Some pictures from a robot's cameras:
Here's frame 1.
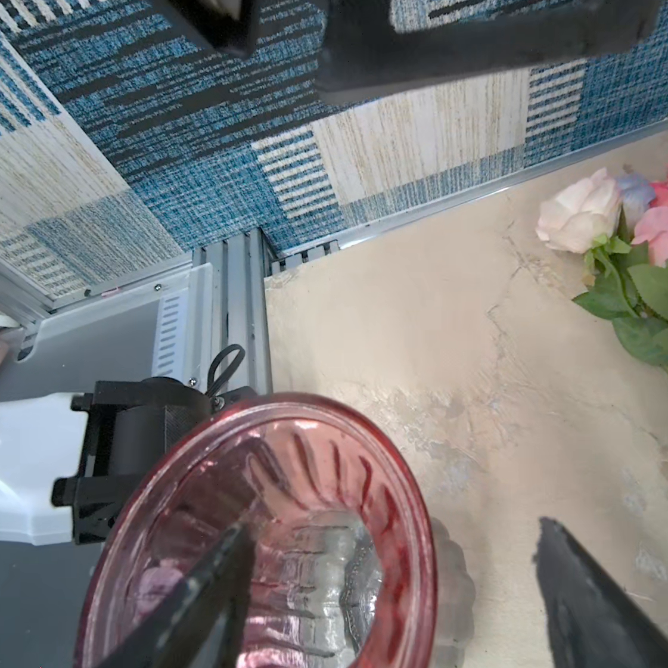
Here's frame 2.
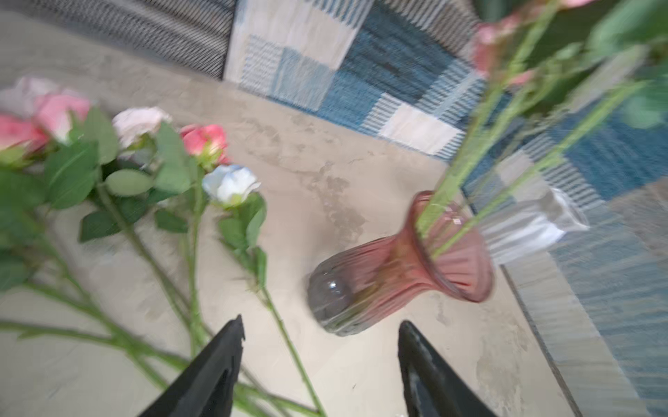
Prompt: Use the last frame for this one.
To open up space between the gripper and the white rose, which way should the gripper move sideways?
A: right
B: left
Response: A

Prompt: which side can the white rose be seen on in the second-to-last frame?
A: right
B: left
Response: A

